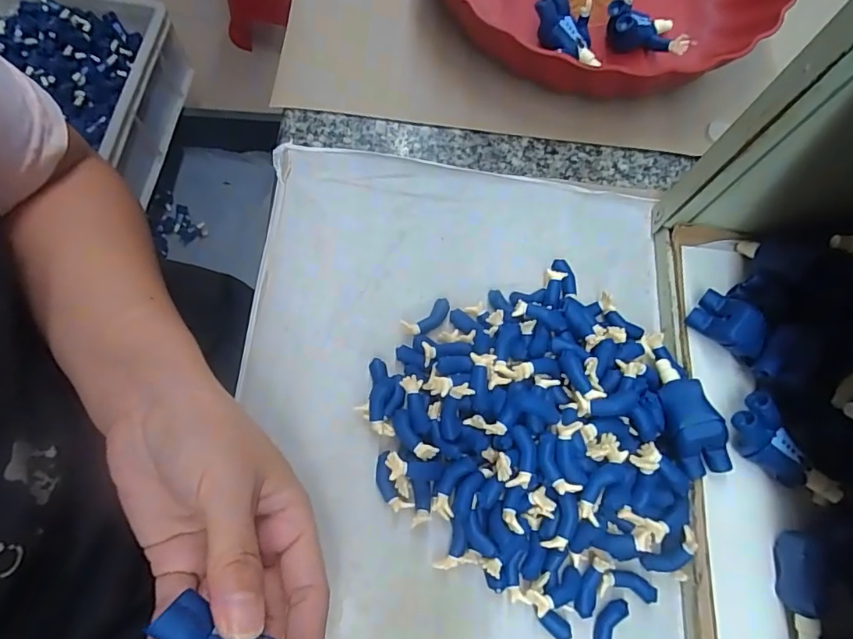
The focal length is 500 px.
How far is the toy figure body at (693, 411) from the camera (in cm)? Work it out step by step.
Opposite edges: (667, 358), (696, 479)
True span ≈ 6.1 cm
Span in pixels = √((696 − 667)² + (479 − 358)²) = 124 px
Depth = focal length × true span / span in pixels = 500 × 6.1 / 124 = 24.6 cm
